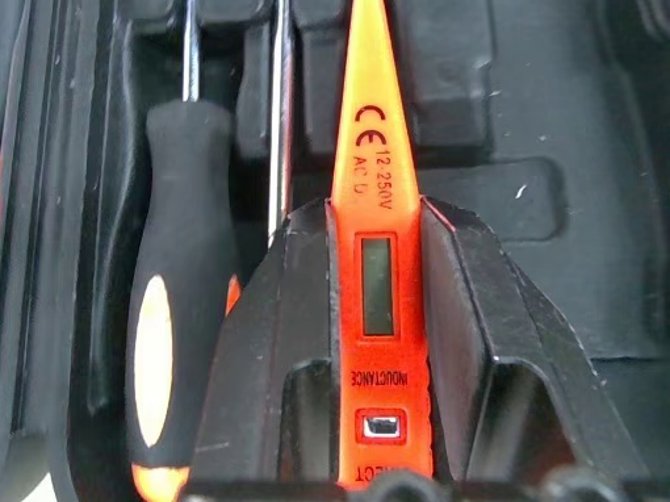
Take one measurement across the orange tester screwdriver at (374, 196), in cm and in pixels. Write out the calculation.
Real size ≈ 1.6 cm
Endpoints: (331, 198), (419, 195)
Size in pixels = √((419 − 331)² + (198 − 195)²) = 88 px
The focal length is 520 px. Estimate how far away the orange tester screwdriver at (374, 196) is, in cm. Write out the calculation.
Distance from the camera = focal length × real size ÷ size in pixels = 520 × 1.6 ÷ 88 = 9.5 cm
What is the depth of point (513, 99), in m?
0.119
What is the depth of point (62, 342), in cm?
9.2
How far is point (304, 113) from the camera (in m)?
0.108
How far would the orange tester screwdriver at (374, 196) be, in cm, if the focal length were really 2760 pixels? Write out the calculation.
Distance from the camera = focal length × real size ÷ size in pixels = 2760 × 1.6 ÷ 88 = 50.2 cm
